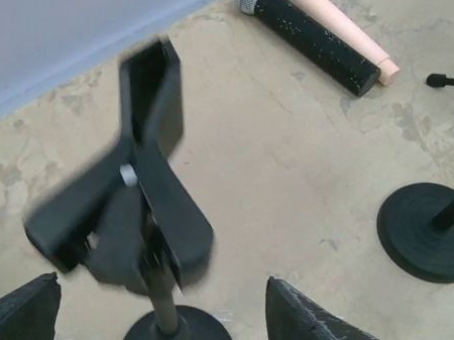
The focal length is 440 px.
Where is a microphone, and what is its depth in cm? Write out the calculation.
Position in the image: (317, 43)
Endpoints: (294, 47), (314, 21)
Apparent span = √((314 − 294)² + (47 − 21)²) = 33 px
Physical span ≈ 3.9 cm
Depth = focal length × physical span / apparent span = 440 × 3.9 / 33 = 52.0 cm
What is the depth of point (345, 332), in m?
0.096
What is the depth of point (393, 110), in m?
0.525
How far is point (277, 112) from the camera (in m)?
0.527
